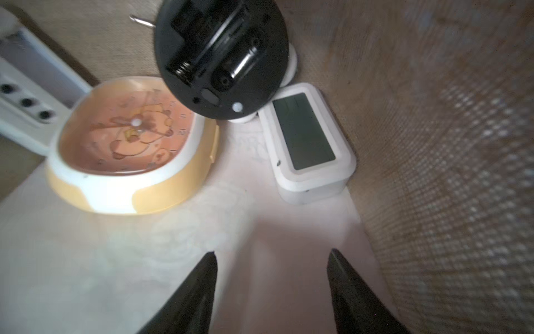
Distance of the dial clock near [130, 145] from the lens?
13.5 centimetres
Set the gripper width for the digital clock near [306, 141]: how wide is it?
5.7 centimetres
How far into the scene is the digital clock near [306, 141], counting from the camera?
13.7 centimetres
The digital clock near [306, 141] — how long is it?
8.9 centimetres
